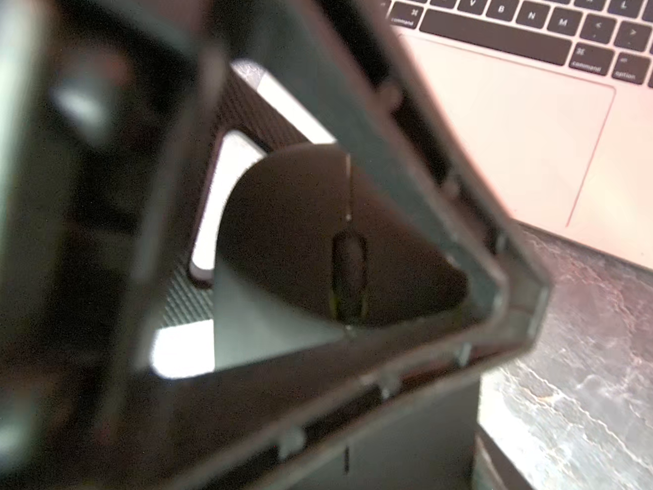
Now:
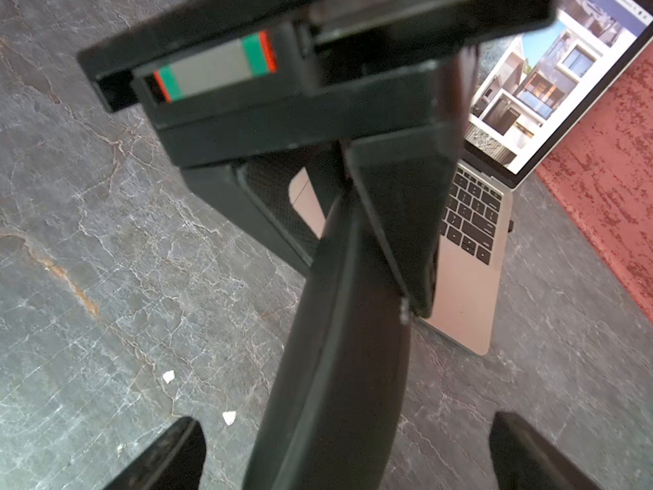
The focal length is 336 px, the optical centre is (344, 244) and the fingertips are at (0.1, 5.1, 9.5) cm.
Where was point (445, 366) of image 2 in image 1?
[641, 313]
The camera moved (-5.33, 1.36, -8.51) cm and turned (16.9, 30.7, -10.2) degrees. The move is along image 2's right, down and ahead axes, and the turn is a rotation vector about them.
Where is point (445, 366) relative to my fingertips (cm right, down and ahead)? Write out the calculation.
Same point in image 1: (641, 313)
Lens distortion: small, but non-square pixels can throw off triangulation
Depth by eye ≈ 30.2 cm
Right of the camera ≈ 9.1 cm
Down from the camera ≈ 10.2 cm
Offset = (right, down, depth) - fingertips = (9.1, 10.2, 30.2) - (0.1, 5.1, 9.5) = (9.0, 5.1, 20.7) cm
Would the fingertips close on that exact spot? no
